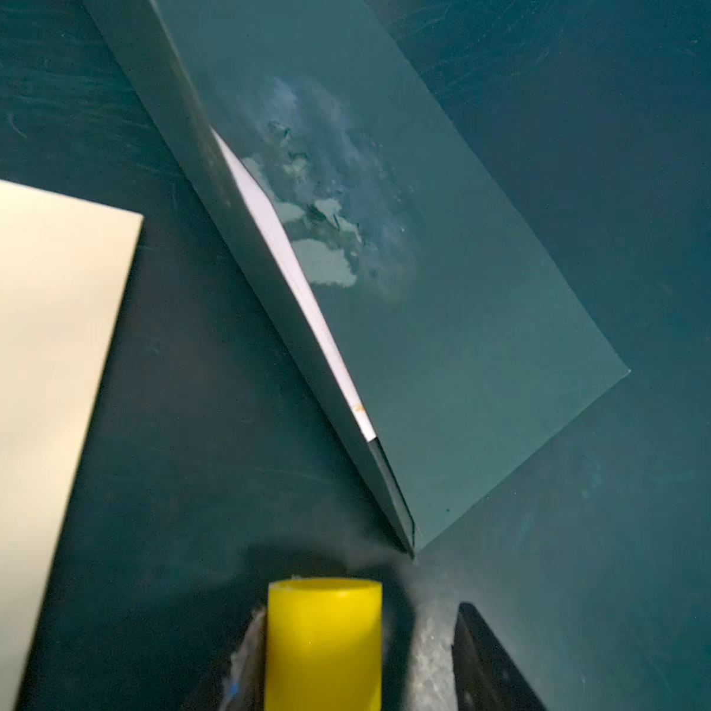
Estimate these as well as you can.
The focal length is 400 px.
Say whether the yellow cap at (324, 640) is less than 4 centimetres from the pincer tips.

yes

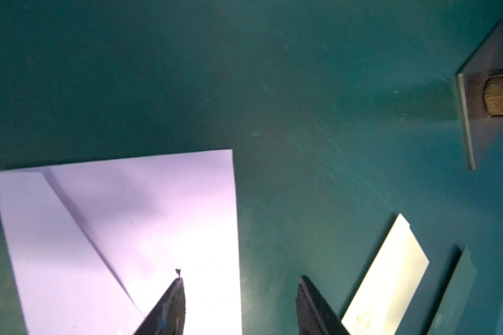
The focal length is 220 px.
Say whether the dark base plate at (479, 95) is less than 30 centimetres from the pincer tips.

no

